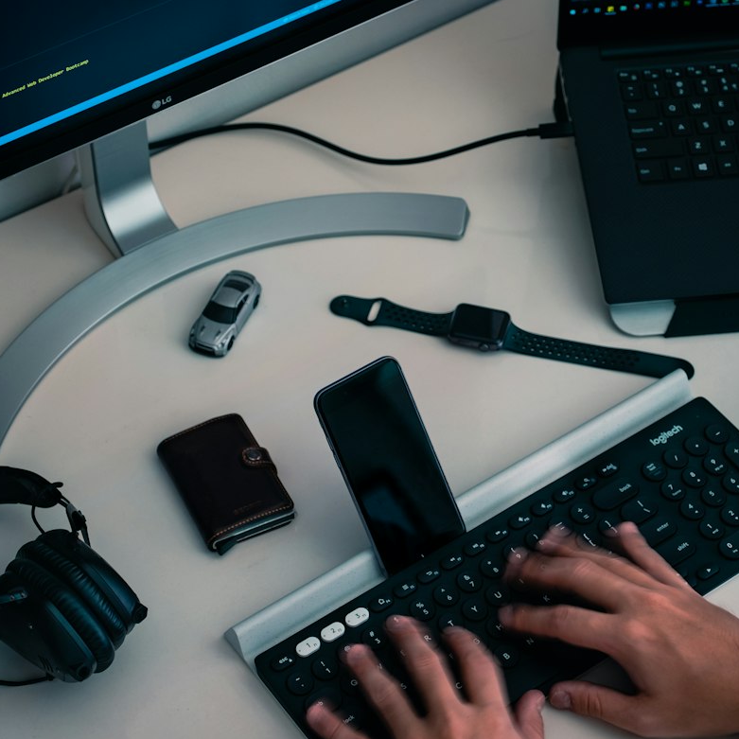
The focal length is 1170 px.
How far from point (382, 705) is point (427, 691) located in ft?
0.10

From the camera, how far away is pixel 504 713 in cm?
72

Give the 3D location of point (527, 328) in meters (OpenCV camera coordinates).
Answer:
(0.13, -0.03, 0.96)

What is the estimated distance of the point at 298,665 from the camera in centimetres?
76

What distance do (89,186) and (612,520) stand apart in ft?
1.63

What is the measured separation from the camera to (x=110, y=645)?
0.72 m

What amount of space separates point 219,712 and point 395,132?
0.58 metres

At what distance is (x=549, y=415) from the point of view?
90 cm

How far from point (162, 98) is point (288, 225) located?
18cm

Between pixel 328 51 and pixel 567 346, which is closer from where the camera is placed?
pixel 567 346

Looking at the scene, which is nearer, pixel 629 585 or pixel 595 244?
pixel 629 585

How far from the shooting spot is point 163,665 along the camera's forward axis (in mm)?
771

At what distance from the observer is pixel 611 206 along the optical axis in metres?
0.97

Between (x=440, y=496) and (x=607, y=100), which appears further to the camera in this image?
(x=607, y=100)

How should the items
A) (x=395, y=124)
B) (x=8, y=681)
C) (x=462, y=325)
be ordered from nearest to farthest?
(x=8, y=681) < (x=462, y=325) < (x=395, y=124)

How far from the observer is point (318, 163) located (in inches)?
42.4

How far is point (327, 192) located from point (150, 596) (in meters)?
0.42

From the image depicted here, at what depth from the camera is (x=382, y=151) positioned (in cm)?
108

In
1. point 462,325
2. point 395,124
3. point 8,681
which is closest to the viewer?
point 8,681

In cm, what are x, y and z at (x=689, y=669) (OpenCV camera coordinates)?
(20, 19, 73)

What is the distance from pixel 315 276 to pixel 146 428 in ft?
0.66

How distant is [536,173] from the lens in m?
1.06

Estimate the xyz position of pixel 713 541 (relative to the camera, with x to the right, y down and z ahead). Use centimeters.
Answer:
(24, 12, 82)
